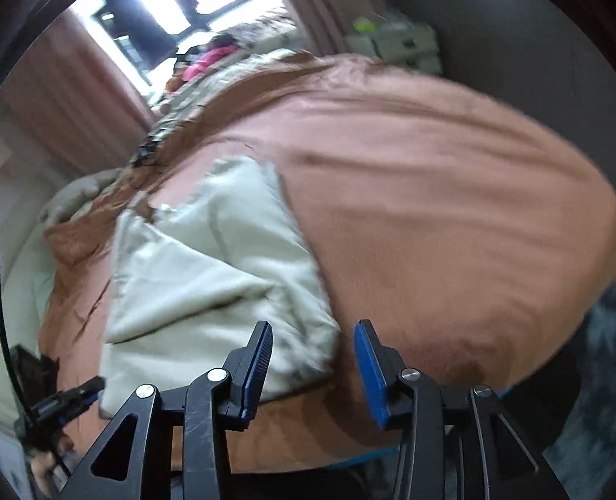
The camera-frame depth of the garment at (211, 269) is 216 mm.
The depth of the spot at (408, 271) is 171 mm.
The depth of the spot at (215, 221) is 262 mm.
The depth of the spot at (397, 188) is 224 mm.
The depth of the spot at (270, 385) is 139 mm.
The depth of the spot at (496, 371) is 110 mm.
